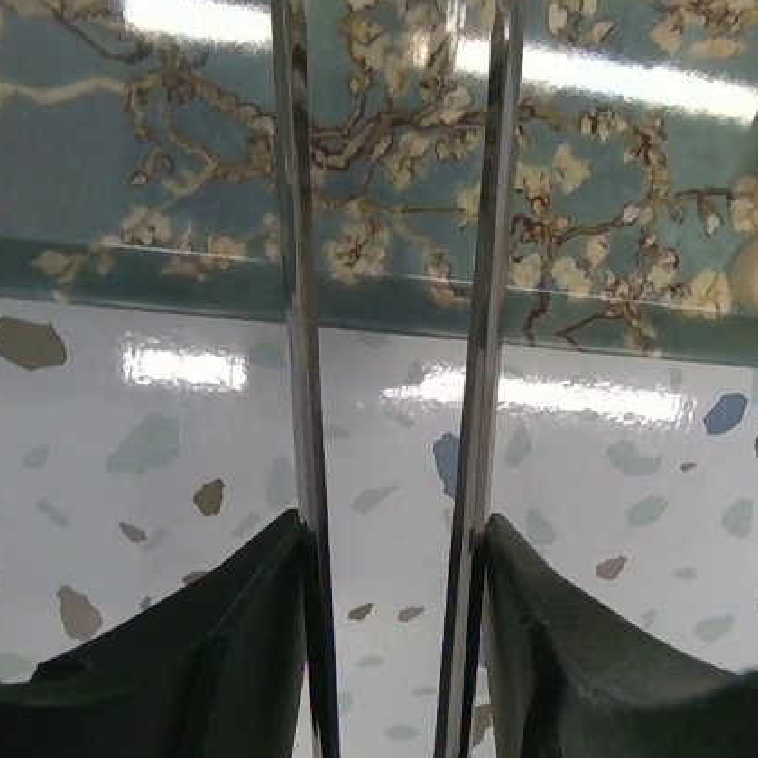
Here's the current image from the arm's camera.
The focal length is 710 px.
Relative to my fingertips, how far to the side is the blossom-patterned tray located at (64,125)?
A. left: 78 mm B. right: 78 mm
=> A.
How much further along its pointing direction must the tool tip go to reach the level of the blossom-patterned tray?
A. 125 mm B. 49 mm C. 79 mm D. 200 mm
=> C.
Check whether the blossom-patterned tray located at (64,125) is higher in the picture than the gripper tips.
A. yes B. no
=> A.
